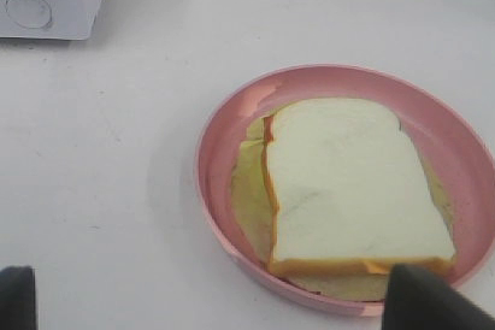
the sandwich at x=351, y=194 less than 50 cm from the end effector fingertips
Yes
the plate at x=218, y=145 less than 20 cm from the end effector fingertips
No
